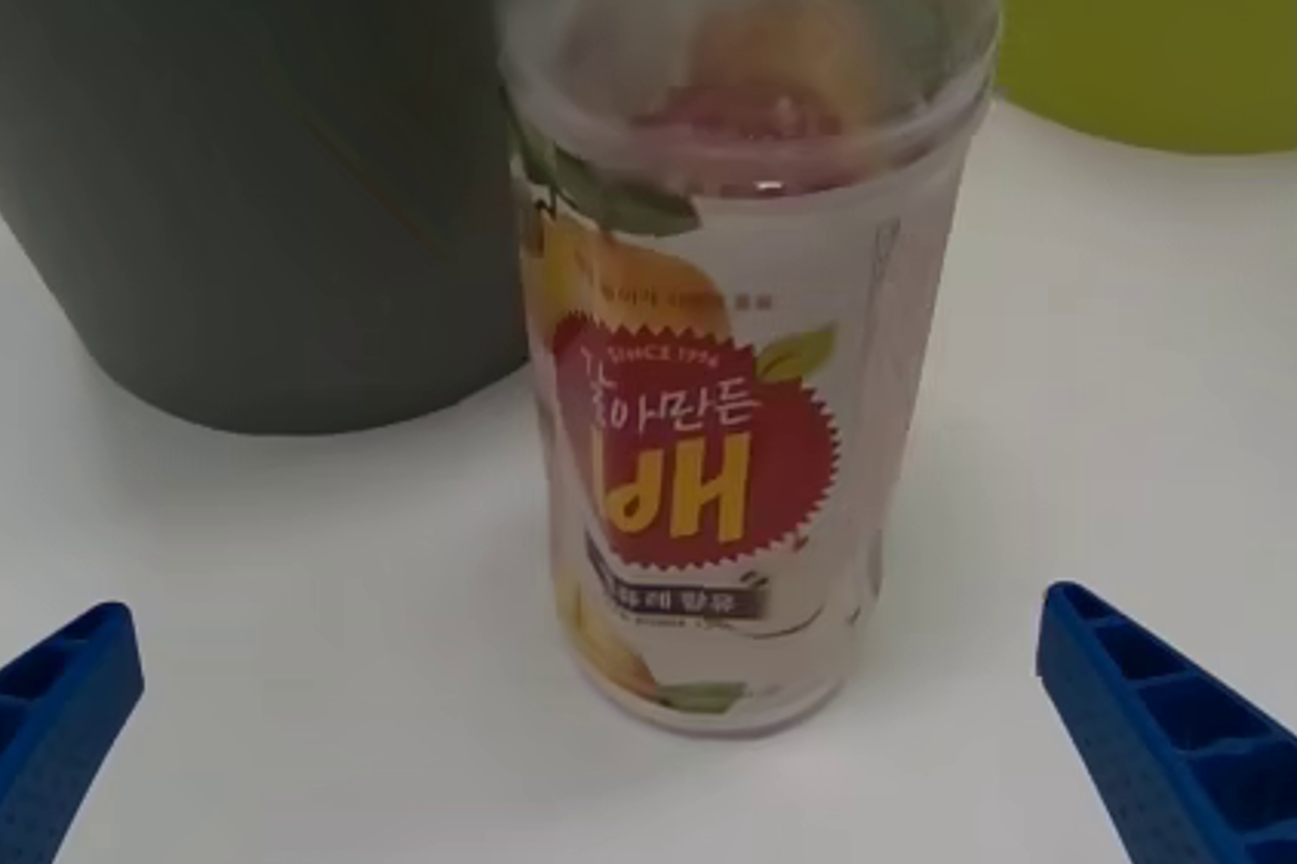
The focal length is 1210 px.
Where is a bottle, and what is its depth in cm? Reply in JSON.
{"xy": [751, 41], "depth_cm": 13.6}
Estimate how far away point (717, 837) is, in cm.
22.1
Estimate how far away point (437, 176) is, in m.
0.246
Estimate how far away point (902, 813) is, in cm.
22.3
